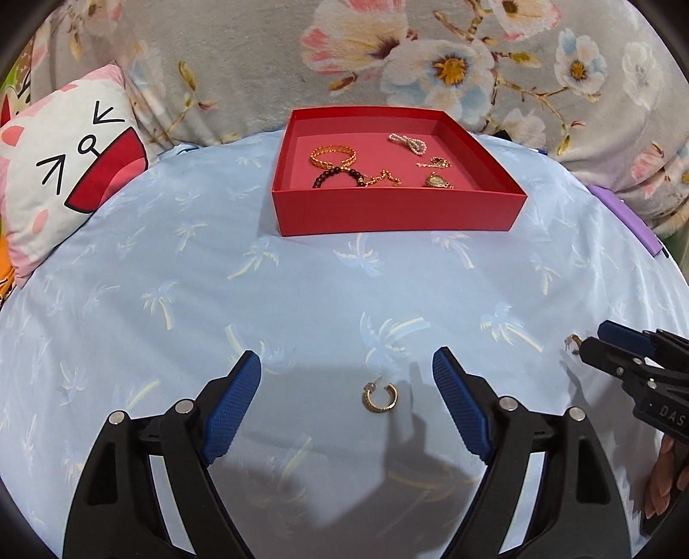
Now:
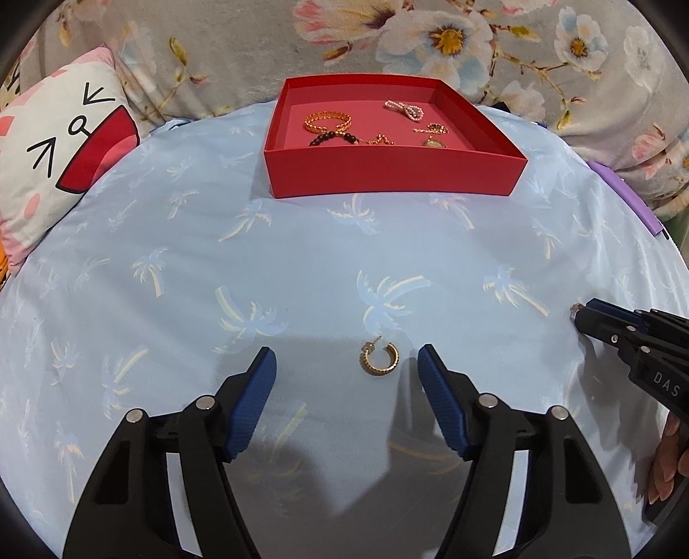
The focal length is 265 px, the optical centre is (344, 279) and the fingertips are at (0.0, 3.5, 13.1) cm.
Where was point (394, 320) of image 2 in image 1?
[394, 361]
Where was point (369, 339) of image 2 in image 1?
[371, 379]
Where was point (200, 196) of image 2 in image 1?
[209, 229]
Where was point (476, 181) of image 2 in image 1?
[477, 219]
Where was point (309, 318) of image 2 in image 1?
[315, 358]
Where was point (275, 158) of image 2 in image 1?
[282, 199]
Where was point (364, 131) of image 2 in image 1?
[368, 167]
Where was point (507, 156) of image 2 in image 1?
[508, 194]
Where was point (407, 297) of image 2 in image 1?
[407, 339]
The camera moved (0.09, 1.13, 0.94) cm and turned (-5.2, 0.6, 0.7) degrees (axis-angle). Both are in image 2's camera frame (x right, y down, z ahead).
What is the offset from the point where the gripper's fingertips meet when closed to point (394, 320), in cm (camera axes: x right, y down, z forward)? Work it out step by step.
Same point in image 1: (394, 361)
Lens distortion: too large to triangulate
Estimated depth ≈ 14.1 cm
Right of the camera = (x - centre x) * depth / focal length = (394 - 344) * 14.1 / 265 = 2.7 cm
Down from the camera = (y - centre y) * depth / focal length = (320 - 279) * 14.1 / 265 = 2.2 cm
From the fingertips = (right, down, depth) - fingertips = (2.7, 2.2, 14.1) - (0.0, 3.5, 13.1) = (2.7, -1.3, 1.0) cm
Between the fingers? maybe
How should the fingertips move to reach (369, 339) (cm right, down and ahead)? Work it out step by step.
Same point in image 1: (371, 379)
Lens distortion: too large to triangulate
Estimated depth ≈ 13.4 cm
Right of the camera = (x - centre x) * depth / focal length = (369 - 344) * 13.4 / 265 = 1.3 cm
Down from the camera = (y - centre y) * depth / focal length = (339 - 279) * 13.4 / 265 = 3.0 cm
From the fingertips = (right, down, depth) - fingertips = (1.3, 3.0, 13.4) - (0.0, 3.5, 13.1) = (1.3, -0.5, 0.3) cm
Between the fingers? yes
